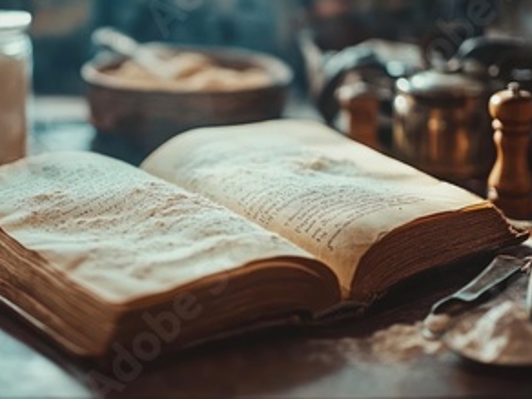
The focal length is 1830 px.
The pepper grinder at (512, 153) has a depth from the camera of 1.33 meters.
Between the pepper grinder at (512, 153) and the copper pot at (181, 106), the physically larger object is the copper pot.
